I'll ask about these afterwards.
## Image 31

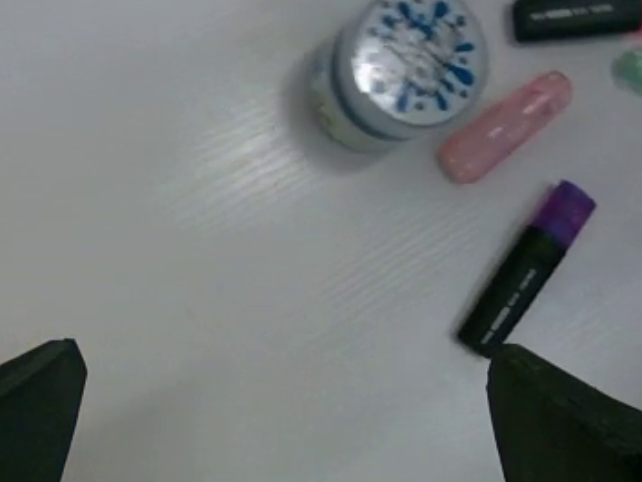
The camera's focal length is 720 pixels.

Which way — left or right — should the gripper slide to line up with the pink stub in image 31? right
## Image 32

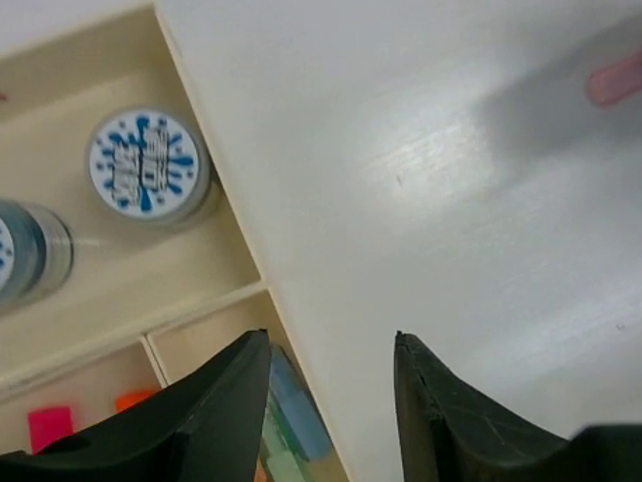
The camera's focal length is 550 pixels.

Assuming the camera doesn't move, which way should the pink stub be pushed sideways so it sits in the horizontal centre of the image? left
